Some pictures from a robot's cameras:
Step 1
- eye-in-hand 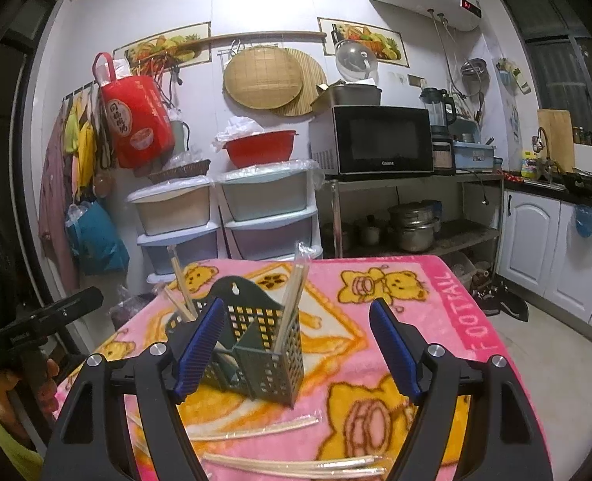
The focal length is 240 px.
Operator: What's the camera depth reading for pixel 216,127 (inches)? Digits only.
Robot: 39.7
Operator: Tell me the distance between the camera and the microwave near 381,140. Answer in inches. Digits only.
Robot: 31.0
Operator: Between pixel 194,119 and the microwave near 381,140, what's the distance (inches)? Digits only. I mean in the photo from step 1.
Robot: 33.4
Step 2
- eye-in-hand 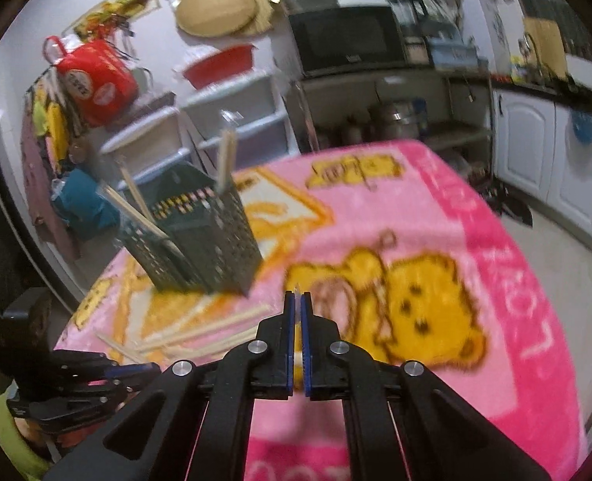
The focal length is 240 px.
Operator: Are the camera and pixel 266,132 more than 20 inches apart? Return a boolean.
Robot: true
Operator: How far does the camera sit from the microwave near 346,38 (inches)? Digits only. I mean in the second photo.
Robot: 23.4
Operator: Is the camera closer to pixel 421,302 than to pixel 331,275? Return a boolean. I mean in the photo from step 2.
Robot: true
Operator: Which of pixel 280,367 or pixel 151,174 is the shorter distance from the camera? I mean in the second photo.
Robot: pixel 280,367
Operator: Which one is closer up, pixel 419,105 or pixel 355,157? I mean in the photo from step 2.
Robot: pixel 355,157
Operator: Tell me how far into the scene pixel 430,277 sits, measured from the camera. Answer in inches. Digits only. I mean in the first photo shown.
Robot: 20.9
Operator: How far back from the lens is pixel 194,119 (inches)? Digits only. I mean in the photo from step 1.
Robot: 38.3
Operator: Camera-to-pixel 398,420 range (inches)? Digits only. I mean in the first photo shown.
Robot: 8.4
